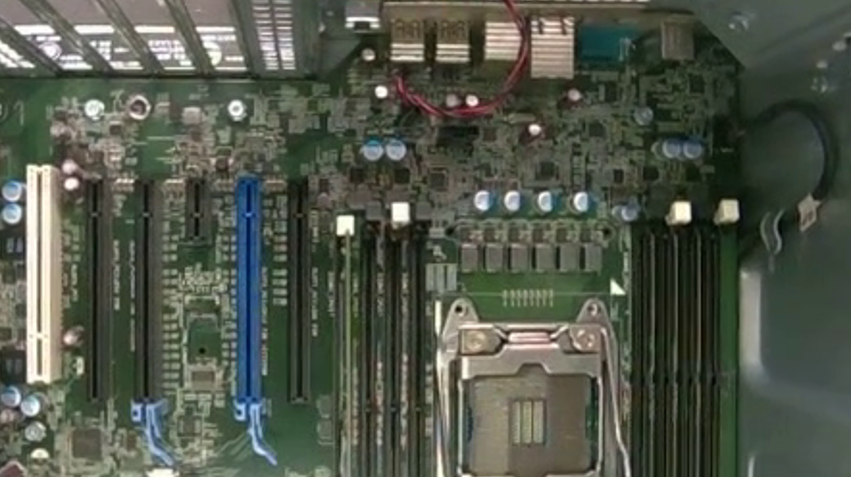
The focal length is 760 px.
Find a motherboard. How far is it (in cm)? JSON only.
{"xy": [285, 314], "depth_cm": 31.7}
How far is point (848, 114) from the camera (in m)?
0.260
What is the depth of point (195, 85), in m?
0.316
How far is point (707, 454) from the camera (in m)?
0.321
